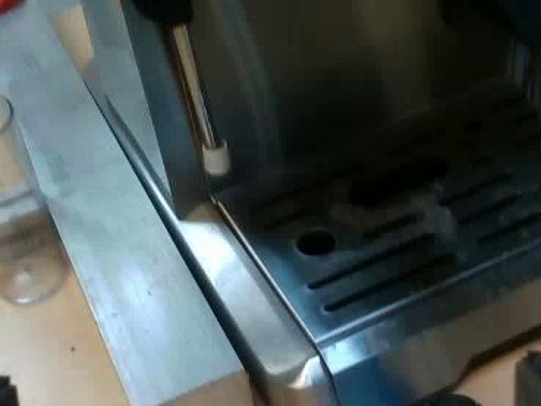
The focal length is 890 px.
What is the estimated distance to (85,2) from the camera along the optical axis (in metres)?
0.486

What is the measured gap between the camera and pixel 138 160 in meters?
0.492

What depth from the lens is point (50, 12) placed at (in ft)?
2.308

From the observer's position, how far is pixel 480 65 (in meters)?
0.488

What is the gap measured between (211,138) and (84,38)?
0.275 m

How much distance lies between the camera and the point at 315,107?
45.3 cm

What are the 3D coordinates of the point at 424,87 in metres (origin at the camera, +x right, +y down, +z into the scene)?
(0.082, -0.062, 0.479)

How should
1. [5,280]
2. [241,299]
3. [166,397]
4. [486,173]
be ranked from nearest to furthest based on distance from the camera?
1. [166,397]
2. [241,299]
3. [486,173]
4. [5,280]

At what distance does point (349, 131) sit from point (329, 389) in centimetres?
15.5

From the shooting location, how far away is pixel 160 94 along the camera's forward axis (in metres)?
0.415

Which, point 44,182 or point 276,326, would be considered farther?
point 44,182

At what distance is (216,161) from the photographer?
1.424 ft

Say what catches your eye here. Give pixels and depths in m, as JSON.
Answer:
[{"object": "machine", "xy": [352, 49], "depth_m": 0.442}, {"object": "drip tray", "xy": [455, 223], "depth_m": 0.421}]

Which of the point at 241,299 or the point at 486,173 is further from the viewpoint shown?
the point at 486,173

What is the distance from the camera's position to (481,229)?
41.5 cm

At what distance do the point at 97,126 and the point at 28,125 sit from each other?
0.145 feet

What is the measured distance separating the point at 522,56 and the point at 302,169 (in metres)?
0.196

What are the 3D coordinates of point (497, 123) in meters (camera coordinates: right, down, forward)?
(0.119, -0.041, 0.472)
